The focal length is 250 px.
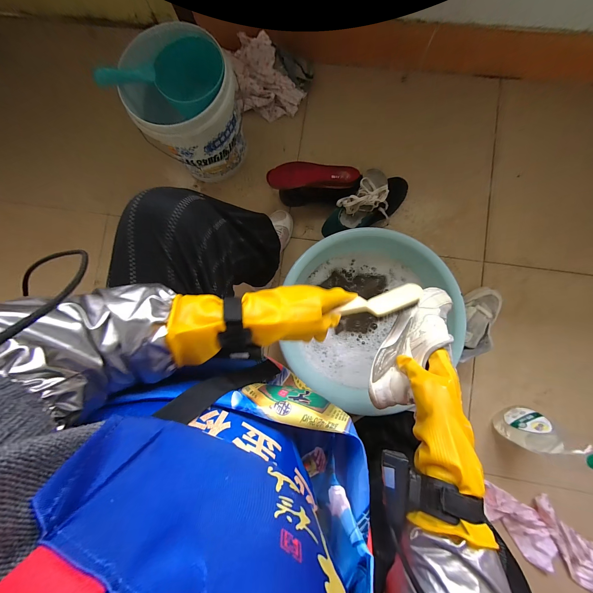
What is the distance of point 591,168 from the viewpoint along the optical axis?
79.1 centimetres

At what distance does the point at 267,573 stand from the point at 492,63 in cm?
119.9

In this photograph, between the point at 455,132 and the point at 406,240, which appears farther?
the point at 455,132

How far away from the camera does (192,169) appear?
0.751m

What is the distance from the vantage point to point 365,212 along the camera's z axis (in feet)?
2.200

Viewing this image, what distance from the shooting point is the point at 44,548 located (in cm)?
9.6

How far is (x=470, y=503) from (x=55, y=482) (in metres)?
0.353

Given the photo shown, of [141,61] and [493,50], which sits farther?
[493,50]

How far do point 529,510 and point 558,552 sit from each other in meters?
0.119

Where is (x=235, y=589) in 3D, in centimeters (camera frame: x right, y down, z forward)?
(-2.6, 12.6, 10.8)

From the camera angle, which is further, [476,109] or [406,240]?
[476,109]

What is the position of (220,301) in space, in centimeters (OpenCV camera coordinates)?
(-9.0, 0.6, 29.6)

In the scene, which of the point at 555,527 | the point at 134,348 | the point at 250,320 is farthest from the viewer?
the point at 555,527

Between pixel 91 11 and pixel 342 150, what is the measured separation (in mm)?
1020

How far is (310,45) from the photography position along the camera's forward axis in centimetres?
75.6

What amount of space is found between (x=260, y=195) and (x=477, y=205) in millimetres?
662

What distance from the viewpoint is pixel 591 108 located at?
0.760 meters

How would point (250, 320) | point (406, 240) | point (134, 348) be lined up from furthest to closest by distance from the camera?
point (406, 240) > point (250, 320) > point (134, 348)

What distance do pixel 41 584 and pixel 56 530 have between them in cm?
1.6

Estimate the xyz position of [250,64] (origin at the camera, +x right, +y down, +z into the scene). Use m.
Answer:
(-0.139, -0.696, 0.752)

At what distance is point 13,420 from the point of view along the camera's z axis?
131 mm

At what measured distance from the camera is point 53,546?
0.317 ft

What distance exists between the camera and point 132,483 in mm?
136
